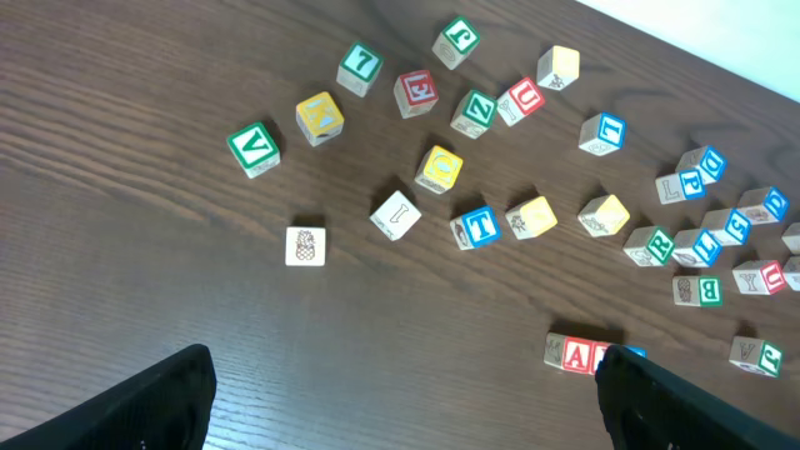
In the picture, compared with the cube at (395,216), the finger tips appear lower.
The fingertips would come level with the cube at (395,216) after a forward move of 241 mm.
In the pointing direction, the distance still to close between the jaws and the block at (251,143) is 247 mm.
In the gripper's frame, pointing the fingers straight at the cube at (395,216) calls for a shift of 6 mm left and 73 mm down.
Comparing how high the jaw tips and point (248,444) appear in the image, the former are higher.
